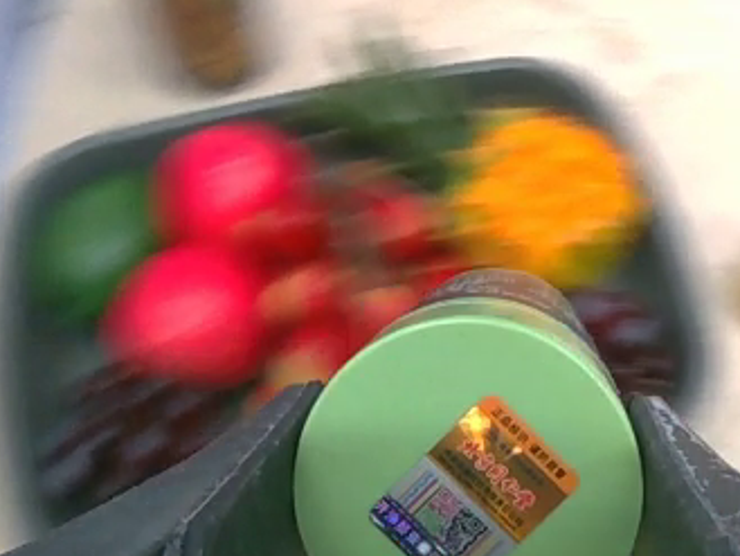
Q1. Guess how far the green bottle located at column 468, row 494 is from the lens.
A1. 4.8 in

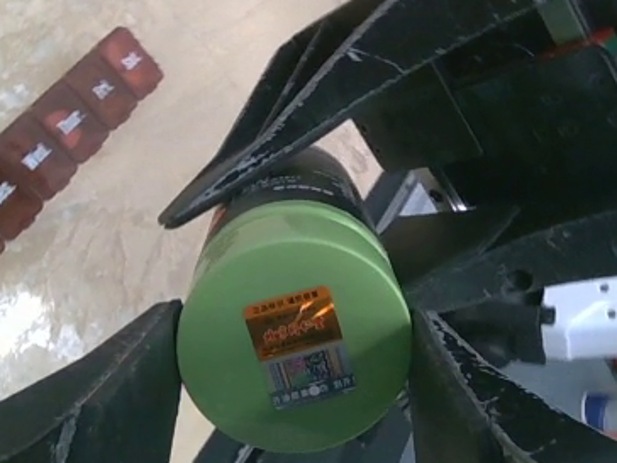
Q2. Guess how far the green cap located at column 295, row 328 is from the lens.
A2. 5.3 in

